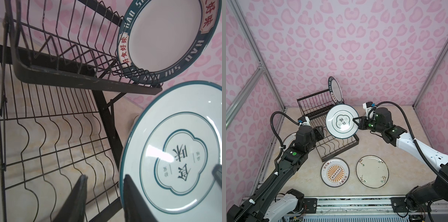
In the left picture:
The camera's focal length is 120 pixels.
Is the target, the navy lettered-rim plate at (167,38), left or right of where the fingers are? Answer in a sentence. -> Measured against the claw, the navy lettered-rim plate at (167,38) lies right.
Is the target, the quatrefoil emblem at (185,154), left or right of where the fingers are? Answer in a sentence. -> Measured against the claw, the quatrefoil emblem at (185,154) lies right.
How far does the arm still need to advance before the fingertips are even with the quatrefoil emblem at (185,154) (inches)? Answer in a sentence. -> The forward distance from the fingertips along the gripper's axis to the quatrefoil emblem at (185,154) is 2.3 in.
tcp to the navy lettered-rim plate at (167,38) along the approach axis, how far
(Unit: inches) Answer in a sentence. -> Looking down the gripper's axis, the fingertips are behind the navy lettered-rim plate at (167,38) by 8.3 in.
